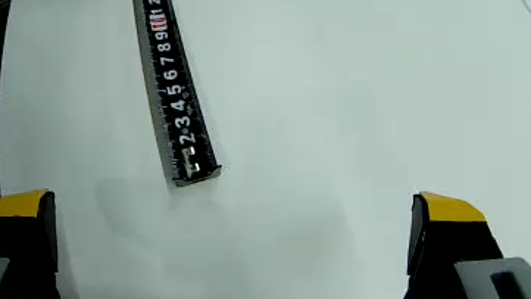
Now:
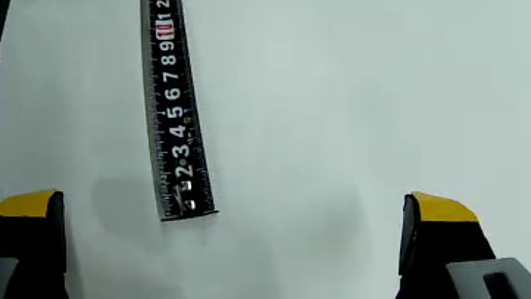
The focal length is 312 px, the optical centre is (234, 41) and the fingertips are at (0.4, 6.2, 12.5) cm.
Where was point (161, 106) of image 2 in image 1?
[161, 86]
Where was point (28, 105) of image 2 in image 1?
[31, 110]
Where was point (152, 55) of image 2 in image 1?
[149, 43]
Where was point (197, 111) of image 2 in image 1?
[195, 89]
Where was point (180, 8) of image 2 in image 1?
[170, 4]
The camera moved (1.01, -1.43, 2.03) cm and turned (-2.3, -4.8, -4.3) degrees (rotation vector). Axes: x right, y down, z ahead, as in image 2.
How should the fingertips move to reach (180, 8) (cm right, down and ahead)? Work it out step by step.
In image 1: (170, 4)
Lens distortion: small
Without the rotation = (170, 4) rotated by (2.3, 4.8, 4.3) degrees = (200, -12)
Disparity in x = 200 - 180 = 20 px
Pixels from centre = 200 - 234 = -34 px
Depth = (focal length · move right - pixels from centre · move ahead) / disparity = (312 · 1.01 - (-34) · 2.03) / 20 = (315.12 - (-69.02)) / 20 = 384.14 / 20 = 19.2 cm
Right of the camera = (x - centre x) · depth / focal length = (180 - 234) · 19.2 / 312 = -3.3 cm
Down from the camera = (y - centre y) · depth / focal length = (8 - 41) · 19.2 / 312 = -2.0 cm
From the fingertips = (right, down, depth) - fingertips = (-3.3, -2.0, 19.2) - (0.4, 6.2, 12.5) = (-3.7, -8.2, 6.7) cm
Is that point where the fingertips would close? no
